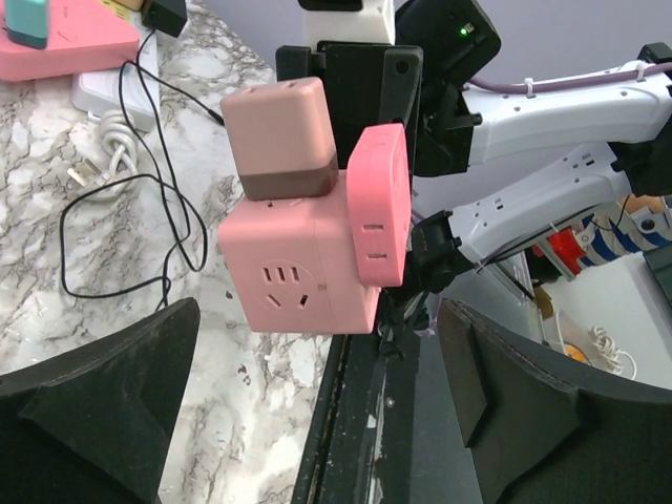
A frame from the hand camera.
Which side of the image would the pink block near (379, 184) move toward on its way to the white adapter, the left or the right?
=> left
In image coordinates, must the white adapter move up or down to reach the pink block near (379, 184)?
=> down
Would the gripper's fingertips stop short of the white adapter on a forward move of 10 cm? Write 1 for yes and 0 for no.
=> 1
